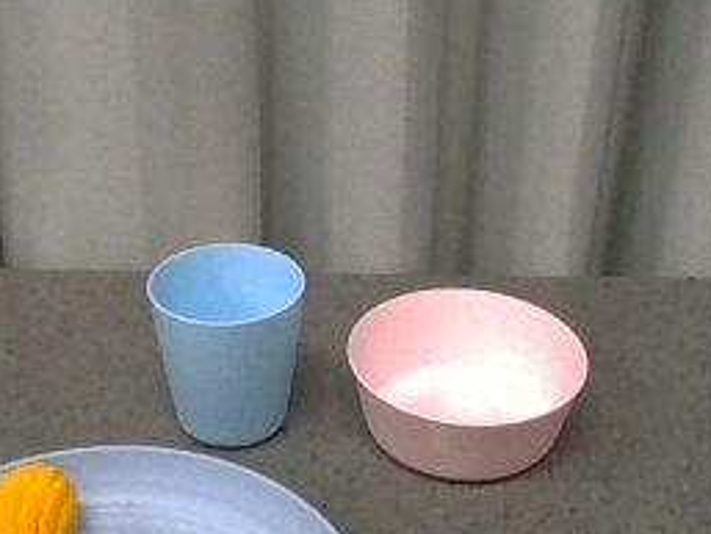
greater camera distance (point <92, 527>, point <668, 261>):
point <668, 261>
which nearer point <258, 524> vs point <679, 219>:
point <258, 524>
point <521, 84> z-depth:
695 mm
depth to point <427, 272>:
758 mm
point <394, 231> distance from viewpoint:
721 mm
